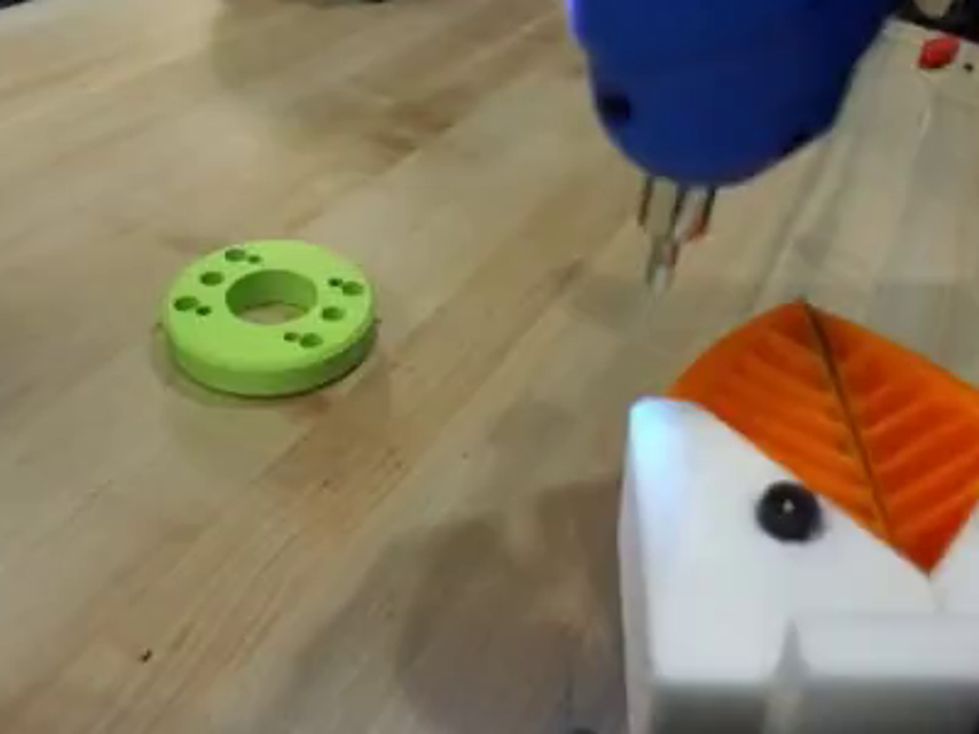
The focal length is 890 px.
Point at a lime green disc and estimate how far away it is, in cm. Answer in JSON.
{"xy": [268, 309], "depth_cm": 41.0}
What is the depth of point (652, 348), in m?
0.439
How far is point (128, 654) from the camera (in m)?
0.279
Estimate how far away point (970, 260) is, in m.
0.555
